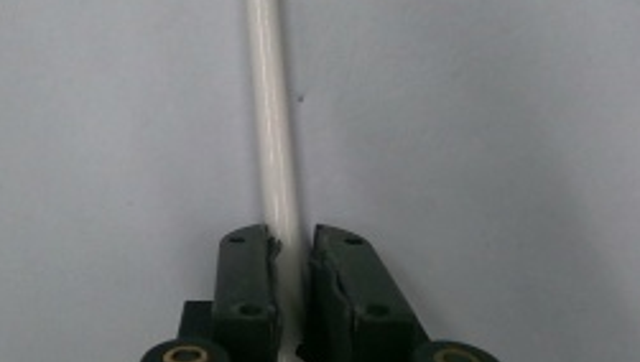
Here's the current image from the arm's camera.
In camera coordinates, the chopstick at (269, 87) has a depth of 10.8 centimeters.
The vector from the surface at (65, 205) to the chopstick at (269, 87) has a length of 4.5 centimeters.
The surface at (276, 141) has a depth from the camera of 10.8 centimeters.
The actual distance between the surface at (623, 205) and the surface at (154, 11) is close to 9.8 centimeters.
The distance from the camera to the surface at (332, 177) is 10.9 centimeters.
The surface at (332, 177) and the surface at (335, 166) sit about 0.2 centimeters from each other.
